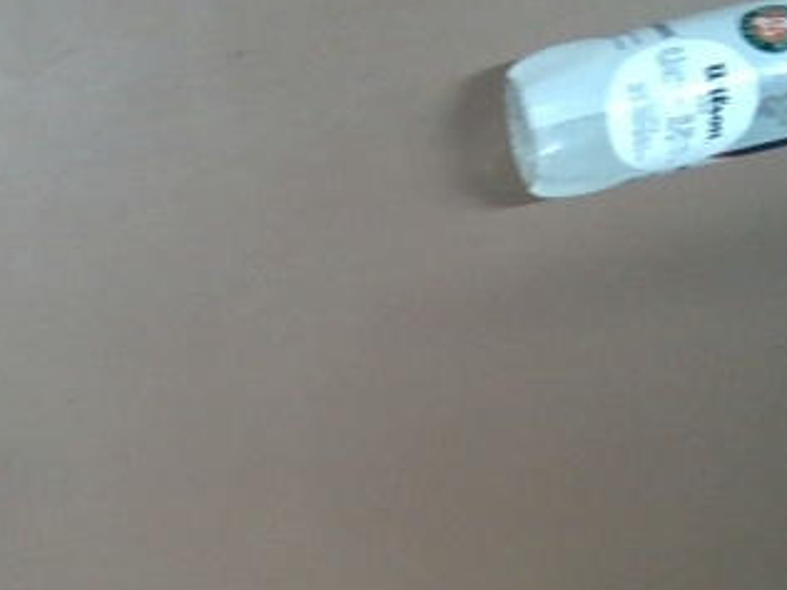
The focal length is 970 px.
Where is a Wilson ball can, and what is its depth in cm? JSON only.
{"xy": [738, 80], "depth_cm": 44.6}
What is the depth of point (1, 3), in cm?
51.7
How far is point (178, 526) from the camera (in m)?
0.60
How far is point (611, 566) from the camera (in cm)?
59.2
